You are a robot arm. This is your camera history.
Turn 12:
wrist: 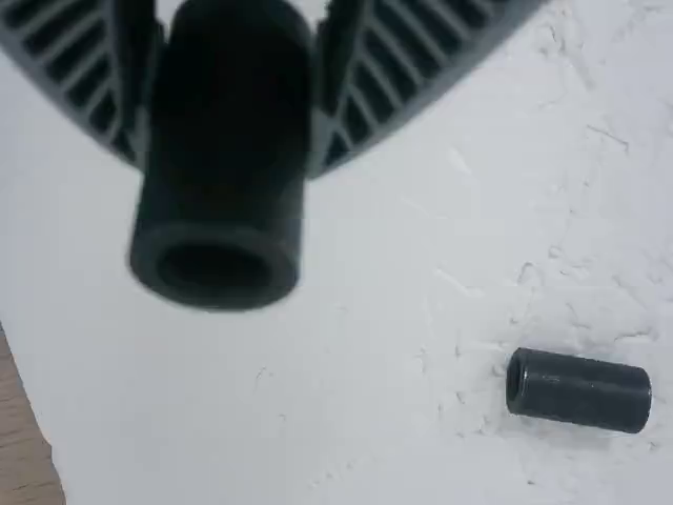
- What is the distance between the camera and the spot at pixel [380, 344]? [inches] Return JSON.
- {"value_in": 10.2}
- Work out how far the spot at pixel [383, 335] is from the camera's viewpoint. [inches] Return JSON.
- {"value_in": 10.3}
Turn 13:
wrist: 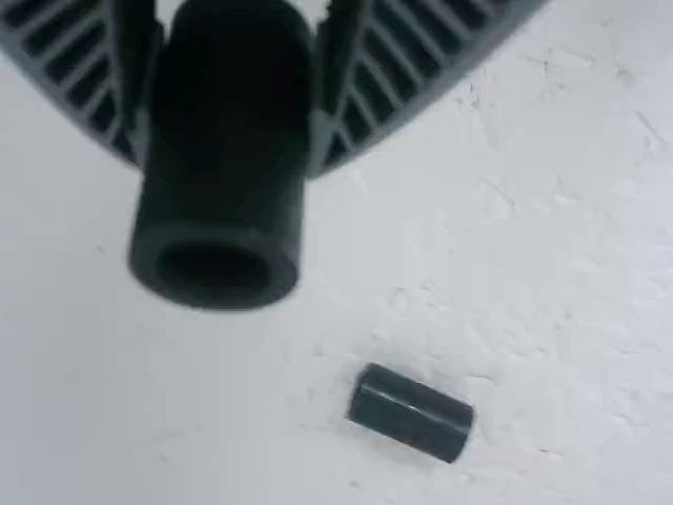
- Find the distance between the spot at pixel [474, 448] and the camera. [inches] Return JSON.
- {"value_in": 10.0}
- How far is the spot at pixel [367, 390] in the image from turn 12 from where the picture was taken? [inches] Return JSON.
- {"value_in": 10.0}
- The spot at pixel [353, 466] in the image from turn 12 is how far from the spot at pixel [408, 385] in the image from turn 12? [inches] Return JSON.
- {"value_in": 1.9}
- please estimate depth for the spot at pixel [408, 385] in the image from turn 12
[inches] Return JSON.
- {"value_in": 10.0}
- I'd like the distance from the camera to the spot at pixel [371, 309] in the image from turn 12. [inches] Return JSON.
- {"value_in": 10.4}
